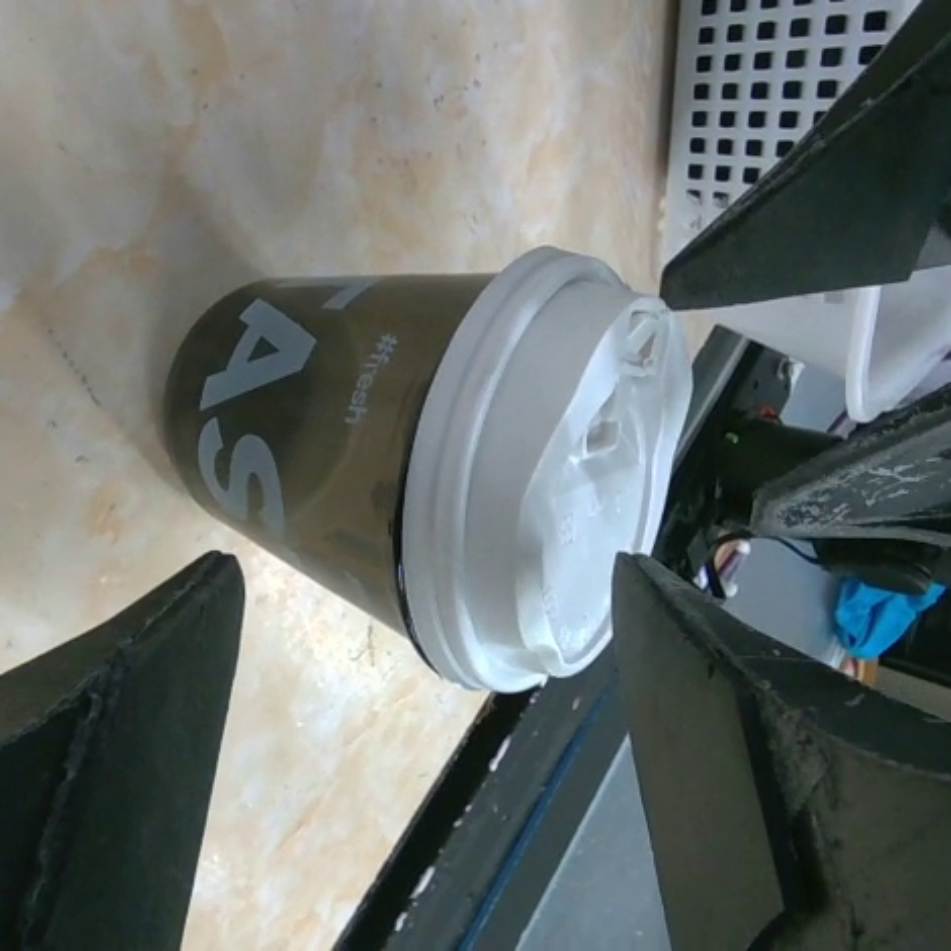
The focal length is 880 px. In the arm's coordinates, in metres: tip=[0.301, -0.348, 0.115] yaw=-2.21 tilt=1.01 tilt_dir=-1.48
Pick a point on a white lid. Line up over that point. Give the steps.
White lid: at (551, 423)
Going straight down, the gripper lands at: (419, 577)
Offset right in the image ≈ 0.015 m
Offset up in the image ≈ 0.027 m
Image right, in the arm's axes = (cos(yaw), sin(yaw)) = (cos(-2.21), sin(-2.21)) = (-0.597, -0.803)
Image up, in the arm's axes = (-sin(yaw), cos(yaw)) = (0.803, -0.597)
Move = offset right × image right + offset up × image up = 0.015 × (-0.597, -0.803) + 0.027 × (0.803, -0.597) = (0.013, -0.028) m
Target = tip + move = (0.301, -0.348) + (0.013, -0.028) = (0.314, -0.376) m
Distance to move = √(0.013² + (-0.028)²) = 0.031 m
Lined up before the move (within 0.02 m)? 0.031 ≥ 0.02, so no
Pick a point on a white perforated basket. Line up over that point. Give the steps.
White perforated basket: at (784, 39)
Going straight down, the gripper lands at: (419, 577)
Offset right in the image ≈ 0.248 m
Offset up in the image ≈ 0.127 m
Image right, in the arm's axes = (cos(yaw), sin(yaw)) = (cos(-2.21), sin(-2.21)) = (-0.597, -0.803)
Image up, in the arm's axes = (-sin(yaw), cos(yaw)) = (0.803, -0.597)
Move = offset right × image right + offset up × image up = 0.248 × (-0.597, -0.803) + 0.127 × (0.803, -0.597) = (-0.046, -0.275) m
Target = tip + move = (0.301, -0.348) + (-0.046, -0.275) = (0.255, -0.623) m
Distance to move = √((-0.046)² + (-0.275)²) = 0.279 m
Lined up before the move (within 0.02 m)? 0.279 ≥ 0.02, so no
